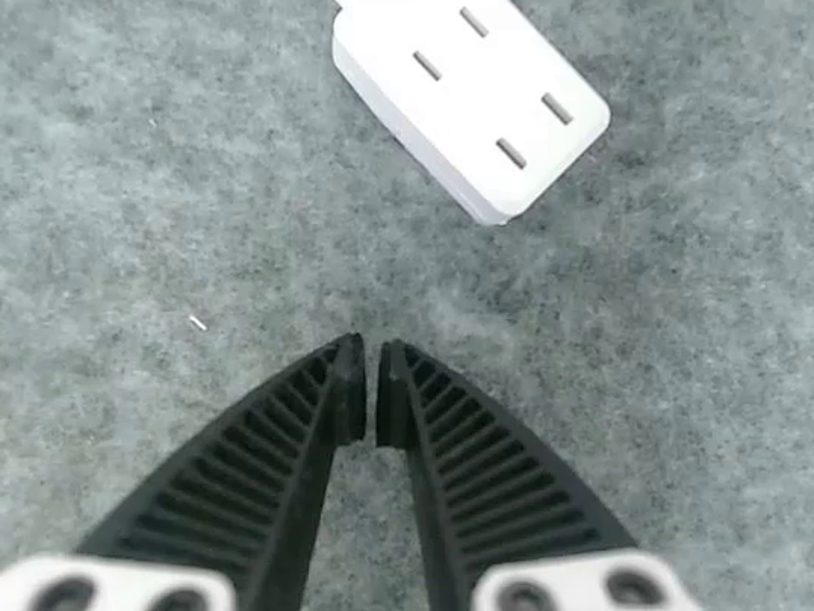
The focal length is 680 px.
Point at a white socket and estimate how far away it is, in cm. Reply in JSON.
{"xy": [469, 83], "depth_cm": 12.6}
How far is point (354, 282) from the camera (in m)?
0.140
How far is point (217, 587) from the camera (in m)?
0.070
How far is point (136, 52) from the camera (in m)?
0.139
